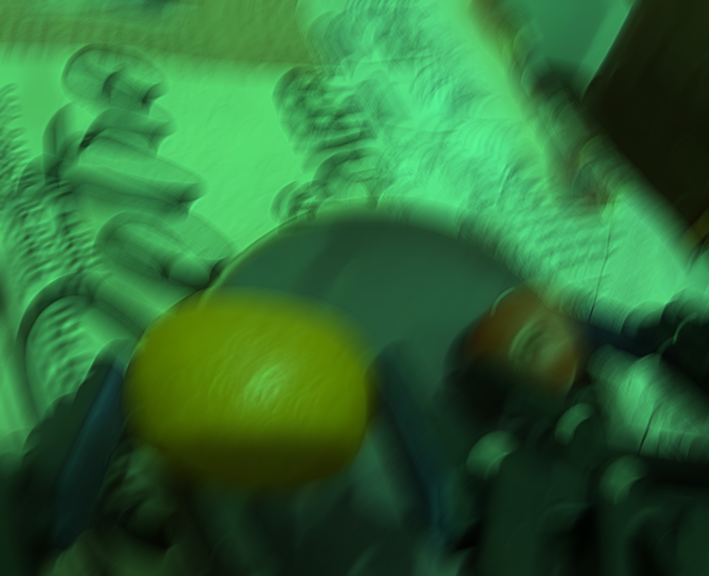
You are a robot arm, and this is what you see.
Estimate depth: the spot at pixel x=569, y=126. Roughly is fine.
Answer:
About 0.41 meters.
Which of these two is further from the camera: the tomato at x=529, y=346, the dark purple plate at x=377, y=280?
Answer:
The dark purple plate.
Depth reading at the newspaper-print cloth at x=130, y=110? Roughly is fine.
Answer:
About 0.23 meters.
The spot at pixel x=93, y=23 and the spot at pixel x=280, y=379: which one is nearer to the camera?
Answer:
The spot at pixel x=280, y=379.
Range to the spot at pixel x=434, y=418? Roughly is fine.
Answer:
About 0.09 meters.
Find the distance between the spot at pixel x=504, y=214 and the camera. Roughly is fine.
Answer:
About 0.29 meters.
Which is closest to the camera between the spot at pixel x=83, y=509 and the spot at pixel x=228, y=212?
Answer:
The spot at pixel x=83, y=509.
